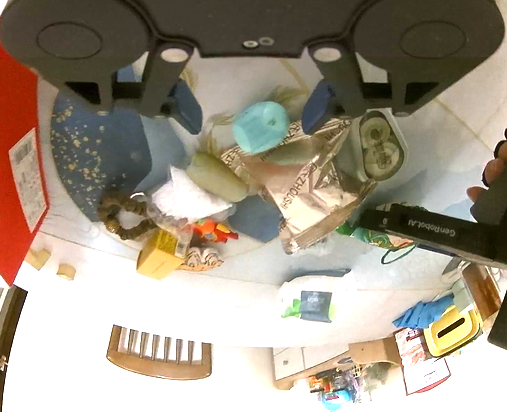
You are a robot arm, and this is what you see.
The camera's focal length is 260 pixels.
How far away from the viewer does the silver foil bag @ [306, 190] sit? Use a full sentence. The silver foil bag @ [306, 190] appears at a camera distance of 17.6 cm.
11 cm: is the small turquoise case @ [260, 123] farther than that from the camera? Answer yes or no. Yes.
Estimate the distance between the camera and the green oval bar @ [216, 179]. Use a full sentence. The green oval bar @ [216, 179] has a depth from the camera of 19.3 cm.
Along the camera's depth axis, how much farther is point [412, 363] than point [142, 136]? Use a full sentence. Relative to point [142, 136], point [412, 363] is further back by 37.1 cm.
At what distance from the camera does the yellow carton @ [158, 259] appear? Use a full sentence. The yellow carton @ [158, 259] appears at a camera distance of 22.9 cm.
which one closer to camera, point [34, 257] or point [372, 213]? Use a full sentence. Comparing how far point [34, 257] and point [372, 213] are from the camera, the nearer is point [372, 213].
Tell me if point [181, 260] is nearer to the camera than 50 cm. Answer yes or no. Yes.
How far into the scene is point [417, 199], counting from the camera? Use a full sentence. Measured from the camera, point [417, 199] is 24.9 cm away.
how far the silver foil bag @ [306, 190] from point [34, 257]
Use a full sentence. The 3D distance between the silver foil bag @ [306, 190] and point [34, 257] comes to 39.4 cm.
